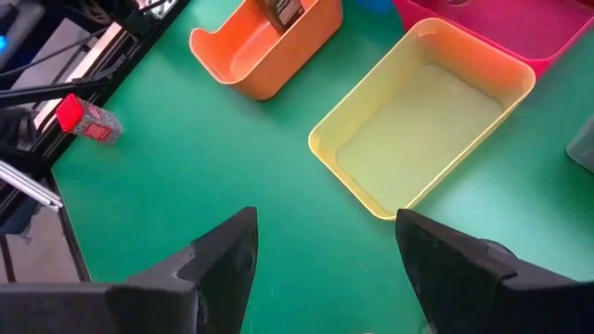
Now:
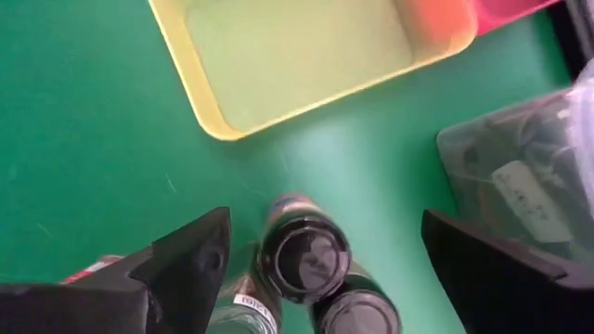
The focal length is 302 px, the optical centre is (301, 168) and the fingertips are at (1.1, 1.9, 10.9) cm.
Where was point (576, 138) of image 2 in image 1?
out of view
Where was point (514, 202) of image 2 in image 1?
out of view
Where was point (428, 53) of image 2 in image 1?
[511, 98]
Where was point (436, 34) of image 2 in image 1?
[509, 84]
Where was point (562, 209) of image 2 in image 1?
out of view
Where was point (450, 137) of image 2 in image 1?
[581, 147]
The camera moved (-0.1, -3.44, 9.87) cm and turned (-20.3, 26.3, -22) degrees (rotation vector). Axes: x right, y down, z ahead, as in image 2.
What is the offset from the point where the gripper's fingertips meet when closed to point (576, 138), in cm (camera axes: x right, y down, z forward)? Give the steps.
In image 1: out of view, so can't triangulate
Depth ≈ 12.0 cm
Right of the camera ≈ 11.1 cm
Down from the camera ≈ -1.2 cm
Offset = (right, down, depth) − fingertips = (11.1, -1.2, 12.0) − (1.1, 1.9, 10.9) = (10.0, -3.1, 1.1) cm
If I closed now, would that point be between the fingertips? no
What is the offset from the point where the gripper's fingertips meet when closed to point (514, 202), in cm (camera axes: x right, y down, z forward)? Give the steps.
In image 1: out of view, so can't triangulate
Depth ≈ 18.8 cm
Right of the camera = (x − centre x) × depth ÷ focal length = (514 − 301) × 18.8 ÷ 302 = 13.3 cm
Down from the camera = (y − centre y) × depth ÷ focal length = (202 − 168) × 18.8 ÷ 302 = 2.1 cm
Offset = (right, down, depth) − fingertips = (13.3, 2.1, 18.8) − (1.1, 1.9, 10.9) = (12.2, 0.2, 7.9) cm
If I closed now, would that point be between the fingertips? no
